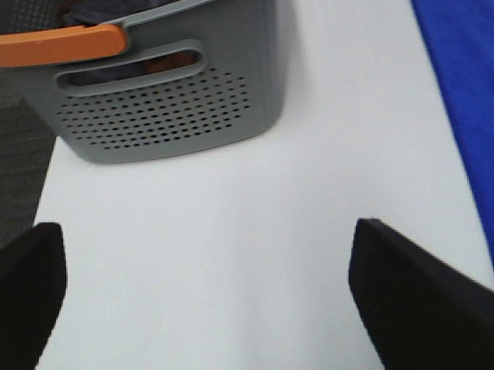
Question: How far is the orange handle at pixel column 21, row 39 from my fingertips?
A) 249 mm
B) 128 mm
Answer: A

